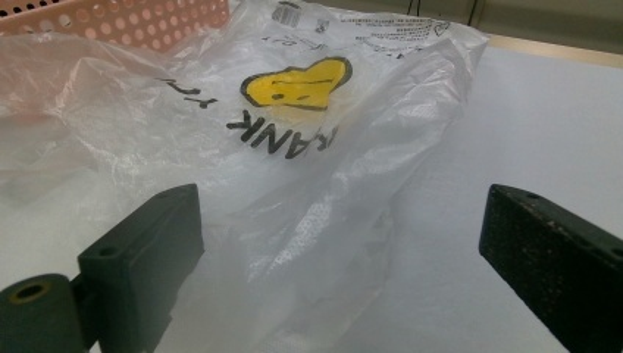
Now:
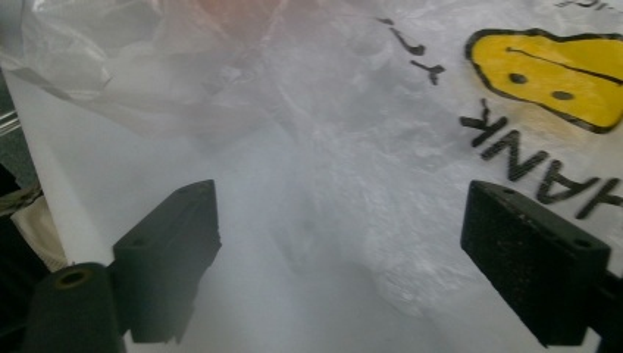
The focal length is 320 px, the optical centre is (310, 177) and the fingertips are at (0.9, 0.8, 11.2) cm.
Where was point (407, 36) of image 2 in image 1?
[186, 86]
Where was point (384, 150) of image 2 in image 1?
[176, 162]
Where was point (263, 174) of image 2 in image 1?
[73, 205]
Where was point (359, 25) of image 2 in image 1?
[137, 83]
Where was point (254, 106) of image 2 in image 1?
[69, 162]
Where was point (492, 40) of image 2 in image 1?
[260, 79]
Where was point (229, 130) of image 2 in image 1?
[43, 184]
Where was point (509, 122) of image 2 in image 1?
[266, 120]
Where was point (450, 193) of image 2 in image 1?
[229, 174]
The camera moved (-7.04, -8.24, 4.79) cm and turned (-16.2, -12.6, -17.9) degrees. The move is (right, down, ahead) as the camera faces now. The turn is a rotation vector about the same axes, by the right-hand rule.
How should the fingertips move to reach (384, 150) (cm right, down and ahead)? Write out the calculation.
Match in image 1: (176, 162)
Lens distortion: small
With the camera's turn undone = (176, 162) rotated by (16.2, 12.6, 17.9) degrees = (271, 42)
Shift in x = 271 - 384 = -113 px
Pixels from centre = 271 - 310 = -39 px
Depth = (focal length * move right - pixels from centre * move ahead) / shift = (320 * (-7.04) - (-39) * 4.79) / (-113) = (-2252.8 - (-186.81)) / (-113) = -2065.99 / (-113) = 18.3 cm
Right of the camera = (x - centre x) * depth / focal length = (384 - 310) * 18.3 / 320 = 4.2 cm
Down from the camera = (y - centre y) * depth / focal length = (150 - 177) * 18.3 / 320 = -1.5 cm
Offset = (right, down, depth) - fingertips = (4.2, -1.5, 18.3) - (0.9, 0.8, 11.2) = (3.3, -2.3, 7.1) cm
Would closing now pinch that exact spot? no
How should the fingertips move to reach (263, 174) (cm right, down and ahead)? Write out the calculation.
Match in image 1: (73, 205)
Lens distortion: small
With the camera's turn undone = (73, 205) rotated by (16.2, 12.6, 17.9) degrees = (176, 58)
Shift in y = 58 - 174 = -116 px
Pixels from centre = 58 - 177 = -119 px
Depth = (focal length * move down - pixels from centre * move ahead) / shift = (320 * (-8.24) - (-119) * 4.79) / (-116) = (-2636.8 - (-570.01)) / (-116) = -2066.79 / (-116) = 17.8 cm
Right of the camera = (x - centre x) * depth / focal length = (263 - 310) * 17.8 / 320 = -2.6 cm
Down from the camera = (y - centre y) * depth / focal length = (174 - 177) * 17.8 / 320 = -0.2 cm
Offset = (right, down, depth) - fingertips = (-2.6, -0.2, 17.8) - (0.9, 0.8, 11.2) = (-3.5, -1.0, 6.6) cm
Would closing now pinch that exact spot? no
